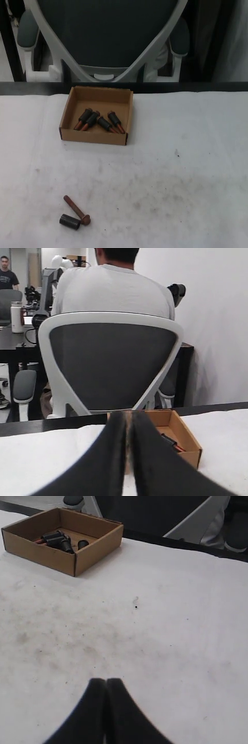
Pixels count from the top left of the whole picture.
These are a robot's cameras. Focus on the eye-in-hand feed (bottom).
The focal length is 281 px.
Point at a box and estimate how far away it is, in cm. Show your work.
Pixel: (95, 550)
Opposite edges: (9, 525), (109, 553)
Span in the image = sqrt((109 - 9)**2 + (553 - 525)**2) = 104 px
True span ~ 17.8 cm
Depth = focal length * true span / span in the image = 281 * 17.8 / 104 = 48.1 cm
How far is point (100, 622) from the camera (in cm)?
36.1
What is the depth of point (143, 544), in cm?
55.8
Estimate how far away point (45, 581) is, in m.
0.428
